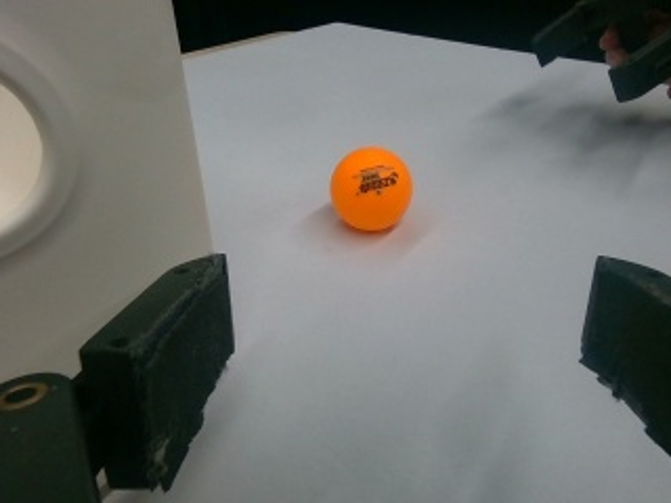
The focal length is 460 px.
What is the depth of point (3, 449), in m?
0.046
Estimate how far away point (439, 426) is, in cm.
14.5
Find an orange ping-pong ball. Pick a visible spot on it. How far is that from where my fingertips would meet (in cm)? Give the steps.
Where the fingertips would meet: pixel (408, 281), depth ≈ 11.4 cm
Orange ping-pong ball: pixel (370, 183), depth ≈ 20.8 cm
Ahead = object depth - fingertip depth = 20.8 - 11.4 = 9.4 cm
Right of the fingertips ≈ -0.9 cm
Down from the fingertips ≈ -3.9 cm
Distance = √(ahead² + right² + down²) = √(9.4² + (-0.9)² + (-3.9)²) = 10.2 cm
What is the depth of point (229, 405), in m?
0.149
